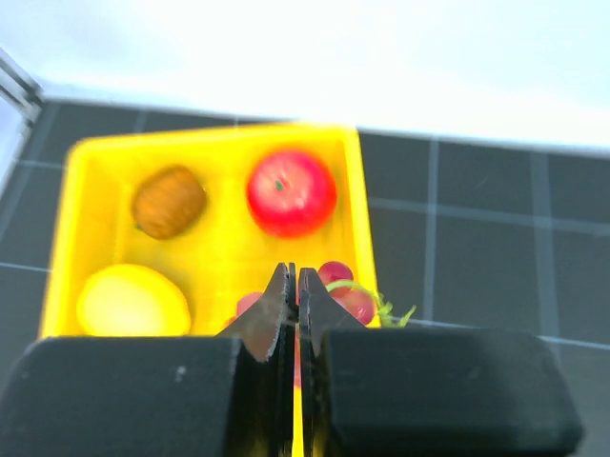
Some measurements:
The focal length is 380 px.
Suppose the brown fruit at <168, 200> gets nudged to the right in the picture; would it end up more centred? yes
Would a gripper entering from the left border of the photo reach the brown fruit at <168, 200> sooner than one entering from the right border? yes
